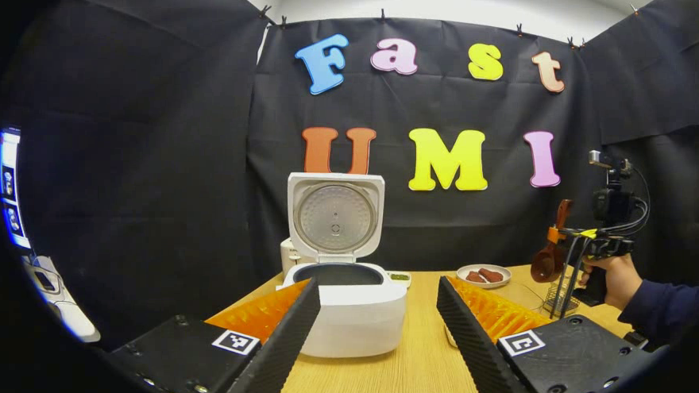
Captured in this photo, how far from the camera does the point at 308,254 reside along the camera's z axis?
2.057ft

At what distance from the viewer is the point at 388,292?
393 millimetres

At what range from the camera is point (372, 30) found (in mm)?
1011

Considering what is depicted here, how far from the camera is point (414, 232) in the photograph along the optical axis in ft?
3.411

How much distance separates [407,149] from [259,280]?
0.988m

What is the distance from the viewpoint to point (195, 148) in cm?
81.1

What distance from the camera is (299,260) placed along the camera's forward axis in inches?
29.60

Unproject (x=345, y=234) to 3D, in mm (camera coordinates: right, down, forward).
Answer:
(-13, 108, 626)

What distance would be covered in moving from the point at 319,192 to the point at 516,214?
89.4cm

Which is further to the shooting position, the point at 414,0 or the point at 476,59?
the point at 414,0

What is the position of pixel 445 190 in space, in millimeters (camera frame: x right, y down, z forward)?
(405, -26, 1022)

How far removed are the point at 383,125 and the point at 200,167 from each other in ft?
2.574

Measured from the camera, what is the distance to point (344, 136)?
1.075m

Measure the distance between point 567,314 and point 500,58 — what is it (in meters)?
1.298

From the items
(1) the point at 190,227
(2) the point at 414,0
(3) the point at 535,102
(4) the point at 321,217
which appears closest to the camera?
(4) the point at 321,217

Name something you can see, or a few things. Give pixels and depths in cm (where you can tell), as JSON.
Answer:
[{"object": "white rice cooker", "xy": [349, 314], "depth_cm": 36.2}, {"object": "wire chopstick holder", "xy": [553, 293]}, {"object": "wooden table", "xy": [410, 373]}]

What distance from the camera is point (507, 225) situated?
3.165 feet
